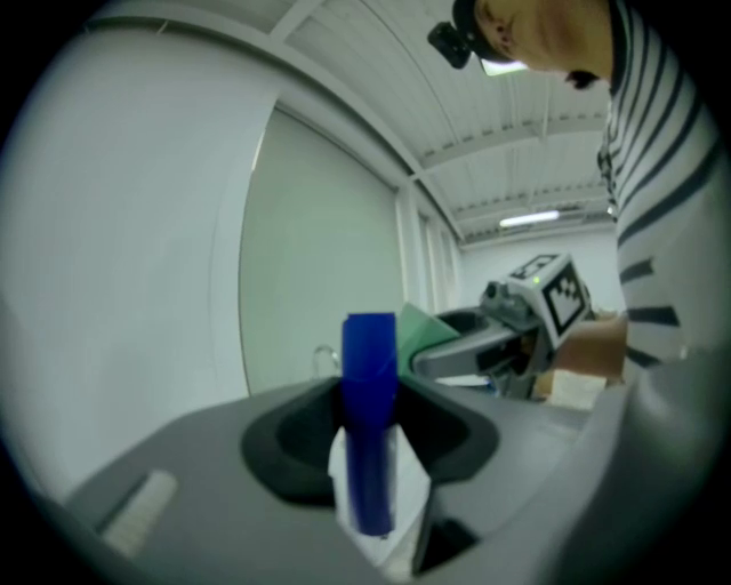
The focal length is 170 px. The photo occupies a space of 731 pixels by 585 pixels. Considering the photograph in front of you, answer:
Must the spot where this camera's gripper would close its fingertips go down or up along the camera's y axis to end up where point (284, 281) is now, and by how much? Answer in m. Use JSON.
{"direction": "up", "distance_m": 0.104}

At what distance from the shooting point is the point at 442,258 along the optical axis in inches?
97.45

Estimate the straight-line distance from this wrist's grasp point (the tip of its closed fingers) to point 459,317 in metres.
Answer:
0.149

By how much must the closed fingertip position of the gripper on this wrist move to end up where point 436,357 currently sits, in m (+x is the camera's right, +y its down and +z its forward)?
(0.050, 0.000, 0.022)

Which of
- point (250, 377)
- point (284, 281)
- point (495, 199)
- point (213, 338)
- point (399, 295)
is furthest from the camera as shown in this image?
point (495, 199)

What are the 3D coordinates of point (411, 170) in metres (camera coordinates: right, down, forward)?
(0.540, -1.464, 1.793)

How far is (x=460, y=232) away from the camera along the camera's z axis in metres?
3.344

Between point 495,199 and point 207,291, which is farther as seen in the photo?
point 495,199

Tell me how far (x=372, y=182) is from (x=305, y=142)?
2.539 ft

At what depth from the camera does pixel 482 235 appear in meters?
3.550

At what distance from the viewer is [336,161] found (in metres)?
1.152

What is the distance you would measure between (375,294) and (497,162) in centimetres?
223.8

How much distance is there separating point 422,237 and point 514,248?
2814mm

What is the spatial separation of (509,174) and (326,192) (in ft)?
8.135

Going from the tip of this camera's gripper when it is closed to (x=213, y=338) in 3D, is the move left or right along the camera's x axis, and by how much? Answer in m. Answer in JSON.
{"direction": "left", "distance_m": 0.488}

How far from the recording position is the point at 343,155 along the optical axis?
1217 mm

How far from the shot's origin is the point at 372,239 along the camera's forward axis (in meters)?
1.419

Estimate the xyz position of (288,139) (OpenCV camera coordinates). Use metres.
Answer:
(-0.499, -0.968, 0.826)

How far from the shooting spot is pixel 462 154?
138.4 centimetres

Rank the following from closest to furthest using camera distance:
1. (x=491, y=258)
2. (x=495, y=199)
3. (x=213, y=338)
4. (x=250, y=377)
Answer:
(x=213, y=338) < (x=250, y=377) < (x=495, y=199) < (x=491, y=258)

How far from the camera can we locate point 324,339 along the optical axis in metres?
0.939

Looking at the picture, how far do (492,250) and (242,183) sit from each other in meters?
4.674

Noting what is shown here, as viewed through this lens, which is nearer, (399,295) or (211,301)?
(211,301)

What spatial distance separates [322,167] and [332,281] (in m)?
0.821

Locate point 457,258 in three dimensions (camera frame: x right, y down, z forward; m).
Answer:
(2.052, -0.756, 3.613)

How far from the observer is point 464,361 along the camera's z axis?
13.0 centimetres

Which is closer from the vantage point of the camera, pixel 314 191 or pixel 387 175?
pixel 314 191
